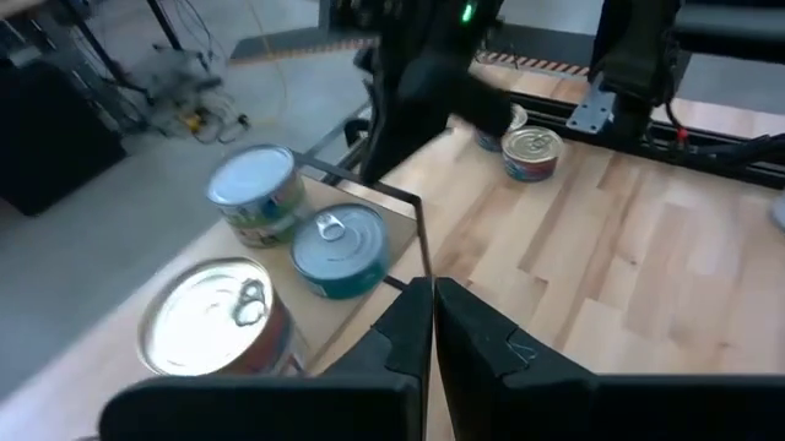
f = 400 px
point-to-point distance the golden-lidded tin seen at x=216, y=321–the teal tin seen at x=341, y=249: 0.120 metres
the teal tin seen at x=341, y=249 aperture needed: 0.084 metres
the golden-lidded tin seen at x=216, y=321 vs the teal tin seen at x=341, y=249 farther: The teal tin
